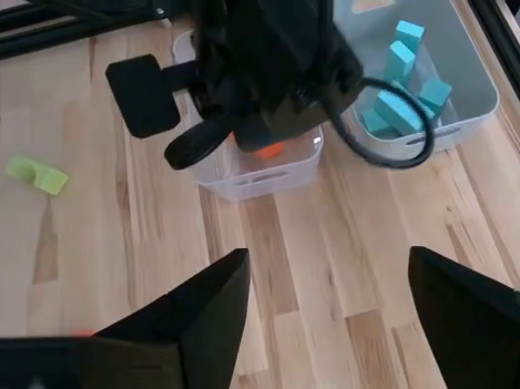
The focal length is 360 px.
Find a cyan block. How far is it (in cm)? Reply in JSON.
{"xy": [401, 57], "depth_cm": 40.0}
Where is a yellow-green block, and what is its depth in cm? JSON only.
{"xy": [28, 170], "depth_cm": 43.9}
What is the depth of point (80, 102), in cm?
49.8
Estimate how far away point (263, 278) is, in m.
0.40
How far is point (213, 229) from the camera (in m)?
0.42
